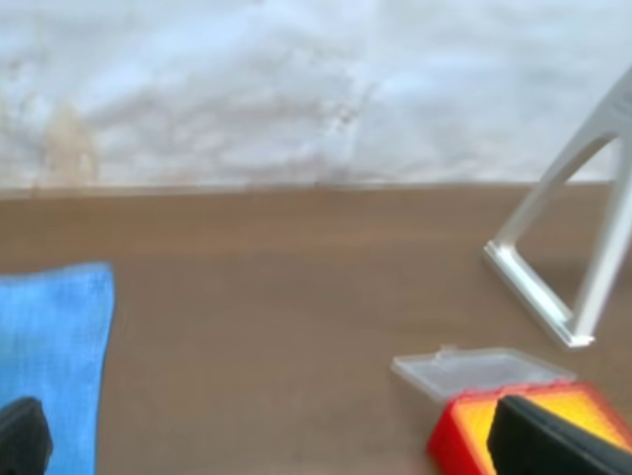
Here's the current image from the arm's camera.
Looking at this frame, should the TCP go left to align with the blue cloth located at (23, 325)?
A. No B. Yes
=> B
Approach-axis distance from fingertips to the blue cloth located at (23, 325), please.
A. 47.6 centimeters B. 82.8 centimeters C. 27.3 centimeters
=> C
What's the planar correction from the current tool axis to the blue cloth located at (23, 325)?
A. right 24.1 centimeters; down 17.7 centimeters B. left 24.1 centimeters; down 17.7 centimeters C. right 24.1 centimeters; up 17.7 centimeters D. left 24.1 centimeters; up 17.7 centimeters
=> B
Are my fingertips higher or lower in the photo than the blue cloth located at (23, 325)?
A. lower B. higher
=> A
